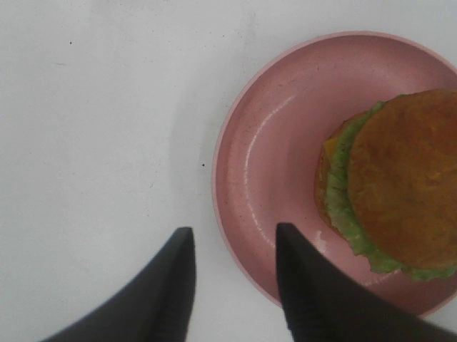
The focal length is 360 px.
### Is the burger located at (404, 179) less than 0.3 m away from the gripper tips or not?
Options: Yes | No
Yes

### Is the round pink plate located at (271, 142) less than 0.09 m away from the gripper tips or not?
Options: Yes | No
No

